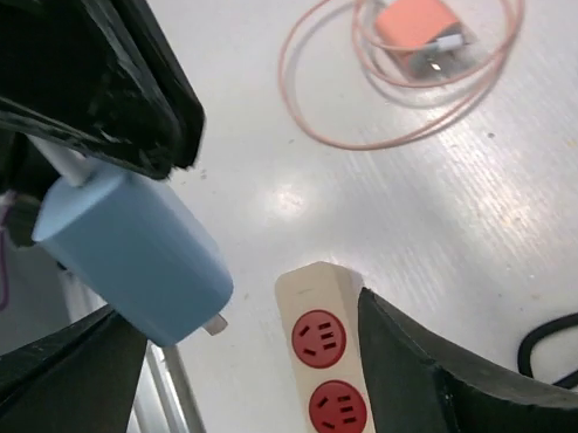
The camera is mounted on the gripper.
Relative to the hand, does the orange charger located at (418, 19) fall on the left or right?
Looks like right.
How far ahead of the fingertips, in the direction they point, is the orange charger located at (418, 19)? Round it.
Looks like 23 cm.
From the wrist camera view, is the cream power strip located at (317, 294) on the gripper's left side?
No.
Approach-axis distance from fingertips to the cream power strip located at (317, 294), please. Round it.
Approx. 9 cm.
